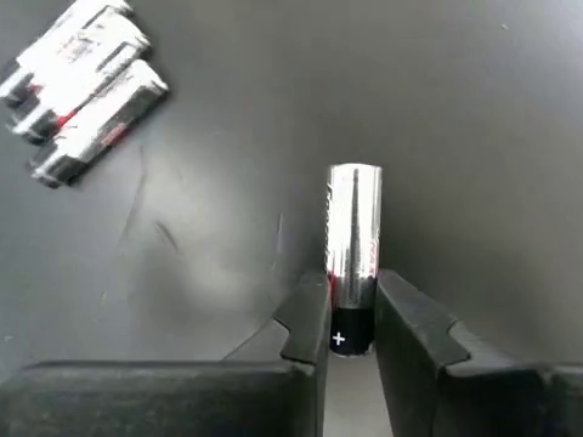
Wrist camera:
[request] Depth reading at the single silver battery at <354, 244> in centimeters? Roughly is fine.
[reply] ~10 centimetres.
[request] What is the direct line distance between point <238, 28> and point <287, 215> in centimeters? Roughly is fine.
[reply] ~6 centimetres.
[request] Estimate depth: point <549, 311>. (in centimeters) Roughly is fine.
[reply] ~11 centimetres.
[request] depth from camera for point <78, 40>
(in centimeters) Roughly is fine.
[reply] ~11 centimetres.
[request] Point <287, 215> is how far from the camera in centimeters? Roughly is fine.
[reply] ~11 centimetres.
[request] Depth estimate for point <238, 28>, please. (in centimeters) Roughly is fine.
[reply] ~11 centimetres.
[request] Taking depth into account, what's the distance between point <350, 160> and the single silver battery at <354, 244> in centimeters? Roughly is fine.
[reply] ~3 centimetres.
